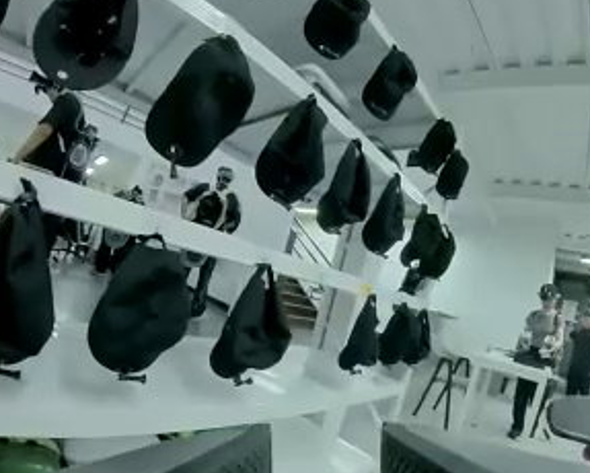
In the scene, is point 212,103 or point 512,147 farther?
point 512,147

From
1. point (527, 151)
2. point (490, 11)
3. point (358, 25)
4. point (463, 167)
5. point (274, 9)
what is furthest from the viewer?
point (527, 151)

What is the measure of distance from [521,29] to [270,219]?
3.283 meters

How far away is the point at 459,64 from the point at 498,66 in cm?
30.3

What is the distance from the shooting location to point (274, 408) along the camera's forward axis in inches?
30.29

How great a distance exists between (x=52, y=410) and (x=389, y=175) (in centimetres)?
109.4

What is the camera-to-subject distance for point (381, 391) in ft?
3.888

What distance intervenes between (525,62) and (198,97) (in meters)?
2.476

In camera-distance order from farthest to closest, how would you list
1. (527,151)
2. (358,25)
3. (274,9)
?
(527,151) → (274,9) → (358,25)

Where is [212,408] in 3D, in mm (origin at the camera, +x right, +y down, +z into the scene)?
(-197, 390, 649)

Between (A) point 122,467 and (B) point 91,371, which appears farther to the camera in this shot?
(B) point 91,371

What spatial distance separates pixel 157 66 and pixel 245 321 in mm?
693

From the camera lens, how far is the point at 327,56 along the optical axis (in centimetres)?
79.4

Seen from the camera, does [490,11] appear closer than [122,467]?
No

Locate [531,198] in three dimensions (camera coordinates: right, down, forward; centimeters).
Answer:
(286.7, -53.8, 322.4)

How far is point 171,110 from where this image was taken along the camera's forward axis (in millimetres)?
525

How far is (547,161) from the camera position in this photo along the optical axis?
2.710 metres

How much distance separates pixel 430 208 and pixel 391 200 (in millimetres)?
353

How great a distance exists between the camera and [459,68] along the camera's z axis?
7.181ft

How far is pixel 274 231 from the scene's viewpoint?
4041 mm

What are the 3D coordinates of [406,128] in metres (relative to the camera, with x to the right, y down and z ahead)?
(0.547, -0.554, 1.488)

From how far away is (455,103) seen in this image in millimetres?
2531

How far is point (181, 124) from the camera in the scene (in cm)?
53.4
